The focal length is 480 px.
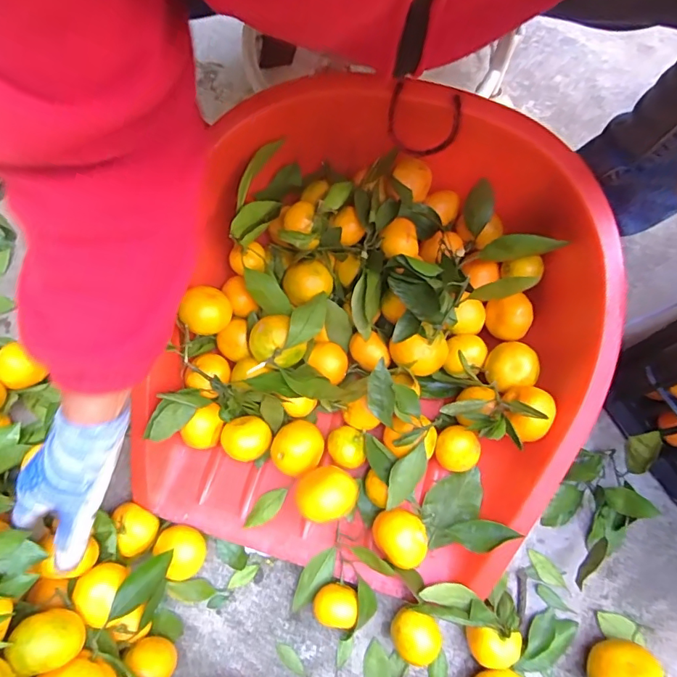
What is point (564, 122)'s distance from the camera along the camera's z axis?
0.700 m

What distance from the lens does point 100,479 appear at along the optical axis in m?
0.385

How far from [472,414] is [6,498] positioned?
479mm

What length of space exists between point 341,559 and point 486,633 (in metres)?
0.159

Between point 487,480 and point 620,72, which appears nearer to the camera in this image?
point 487,480

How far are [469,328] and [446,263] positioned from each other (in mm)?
82

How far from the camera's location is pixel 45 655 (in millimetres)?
378

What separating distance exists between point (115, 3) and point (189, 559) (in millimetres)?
468

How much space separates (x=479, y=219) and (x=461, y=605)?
40.8 cm

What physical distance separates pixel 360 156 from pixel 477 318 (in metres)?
0.235

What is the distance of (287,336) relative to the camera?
0.495m

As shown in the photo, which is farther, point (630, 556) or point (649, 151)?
point (630, 556)

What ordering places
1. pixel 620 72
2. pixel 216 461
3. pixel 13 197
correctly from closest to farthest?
pixel 13 197 < pixel 216 461 < pixel 620 72

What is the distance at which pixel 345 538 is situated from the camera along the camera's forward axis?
0.511m

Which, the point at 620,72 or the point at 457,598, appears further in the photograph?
the point at 620,72

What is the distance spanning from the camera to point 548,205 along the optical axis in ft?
1.657

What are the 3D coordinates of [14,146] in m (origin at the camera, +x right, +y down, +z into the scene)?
(-0.168, -0.099, 0.250)

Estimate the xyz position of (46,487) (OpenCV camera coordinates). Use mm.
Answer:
(-237, 121, 378)

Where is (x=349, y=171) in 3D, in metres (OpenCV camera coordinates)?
(0.013, -0.199, 0.581)

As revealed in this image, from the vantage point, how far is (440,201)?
56.9 centimetres

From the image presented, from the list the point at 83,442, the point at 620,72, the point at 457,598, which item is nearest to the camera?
the point at 83,442

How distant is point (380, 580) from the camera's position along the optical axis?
49.0 centimetres

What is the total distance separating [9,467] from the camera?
1.679ft
